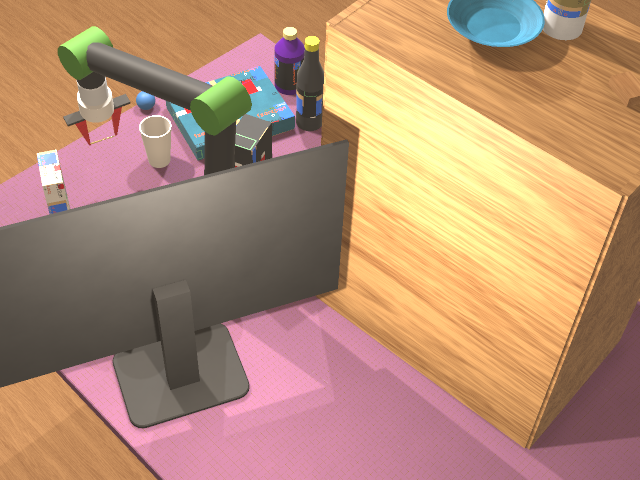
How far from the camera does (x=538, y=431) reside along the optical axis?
1.77 m

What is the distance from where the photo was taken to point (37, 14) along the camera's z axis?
395.5 cm

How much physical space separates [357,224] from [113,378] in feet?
1.74

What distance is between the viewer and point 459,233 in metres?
1.56

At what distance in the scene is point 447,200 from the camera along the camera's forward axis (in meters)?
1.53

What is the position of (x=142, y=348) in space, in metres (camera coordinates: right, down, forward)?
(-0.326, 0.199, 1.891)

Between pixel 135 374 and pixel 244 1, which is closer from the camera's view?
pixel 135 374

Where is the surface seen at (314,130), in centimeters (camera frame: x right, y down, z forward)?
(-1.2, -24.3, 228.1)

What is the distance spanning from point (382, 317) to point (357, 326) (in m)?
0.10

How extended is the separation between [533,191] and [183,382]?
760mm

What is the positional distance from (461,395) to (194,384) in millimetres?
478

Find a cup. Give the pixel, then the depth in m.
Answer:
(156, 140), 2.119 m

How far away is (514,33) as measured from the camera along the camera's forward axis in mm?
1480

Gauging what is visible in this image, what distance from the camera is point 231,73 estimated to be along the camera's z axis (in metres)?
2.39

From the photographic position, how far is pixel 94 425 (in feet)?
9.30

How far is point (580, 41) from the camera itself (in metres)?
1.48

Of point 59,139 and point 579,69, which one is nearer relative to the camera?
point 579,69

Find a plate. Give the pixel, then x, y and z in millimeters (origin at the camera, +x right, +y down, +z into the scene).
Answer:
(497, 21), at (258, -318, 1496)

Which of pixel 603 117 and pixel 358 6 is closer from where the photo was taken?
pixel 603 117
